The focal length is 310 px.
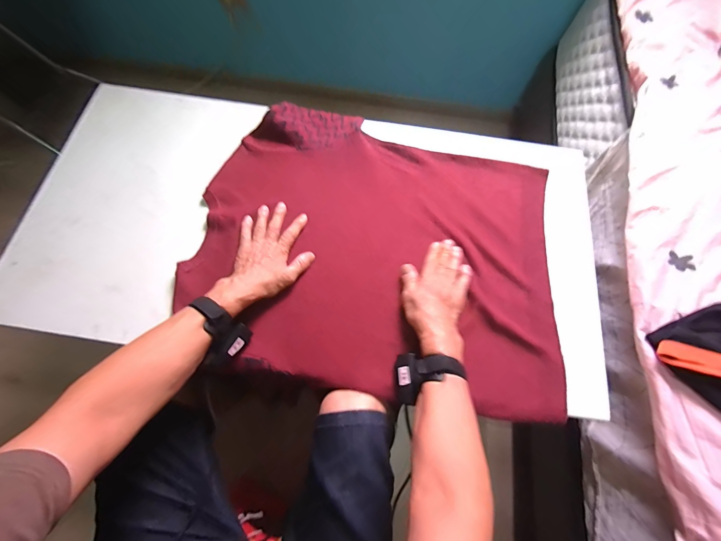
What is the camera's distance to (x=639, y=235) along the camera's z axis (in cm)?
49.0

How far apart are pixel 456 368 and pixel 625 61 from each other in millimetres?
679

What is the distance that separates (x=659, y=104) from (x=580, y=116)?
176 millimetres

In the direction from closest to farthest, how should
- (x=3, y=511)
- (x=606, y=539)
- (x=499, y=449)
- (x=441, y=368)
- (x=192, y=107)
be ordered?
(x=3, y=511), (x=441, y=368), (x=606, y=539), (x=192, y=107), (x=499, y=449)

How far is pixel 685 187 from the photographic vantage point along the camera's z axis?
0.488 metres

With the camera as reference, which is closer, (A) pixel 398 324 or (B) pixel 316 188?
(A) pixel 398 324

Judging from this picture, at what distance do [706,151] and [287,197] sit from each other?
2.283 ft

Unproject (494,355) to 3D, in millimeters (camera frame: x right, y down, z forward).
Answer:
(209, 133, 489)

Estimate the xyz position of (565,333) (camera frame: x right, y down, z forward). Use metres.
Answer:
(0.325, 0.100, 0.499)

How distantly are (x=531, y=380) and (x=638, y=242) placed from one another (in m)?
0.274

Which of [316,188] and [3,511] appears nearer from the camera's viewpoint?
[3,511]

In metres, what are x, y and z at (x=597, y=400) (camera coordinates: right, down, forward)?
(0.355, 0.194, 0.470)

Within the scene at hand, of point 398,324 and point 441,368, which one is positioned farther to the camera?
point 398,324

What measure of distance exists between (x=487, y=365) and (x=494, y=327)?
0.060 m

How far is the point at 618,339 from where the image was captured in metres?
0.515

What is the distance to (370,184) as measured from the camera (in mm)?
584

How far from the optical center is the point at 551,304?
0.516 meters

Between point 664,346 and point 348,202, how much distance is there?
51.0 centimetres

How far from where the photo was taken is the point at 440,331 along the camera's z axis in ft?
1.457

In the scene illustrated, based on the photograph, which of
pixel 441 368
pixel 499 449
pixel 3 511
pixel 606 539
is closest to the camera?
pixel 3 511

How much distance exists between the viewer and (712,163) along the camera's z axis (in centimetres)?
50.0

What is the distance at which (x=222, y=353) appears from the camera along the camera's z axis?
44.1cm

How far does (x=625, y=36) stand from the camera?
1.994 feet
